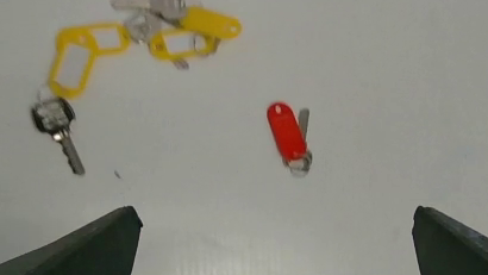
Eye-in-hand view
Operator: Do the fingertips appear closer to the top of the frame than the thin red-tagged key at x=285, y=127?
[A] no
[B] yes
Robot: [A] no
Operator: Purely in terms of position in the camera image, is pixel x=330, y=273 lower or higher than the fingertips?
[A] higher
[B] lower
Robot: [B] lower
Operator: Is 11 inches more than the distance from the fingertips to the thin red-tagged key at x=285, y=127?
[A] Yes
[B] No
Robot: [A] Yes
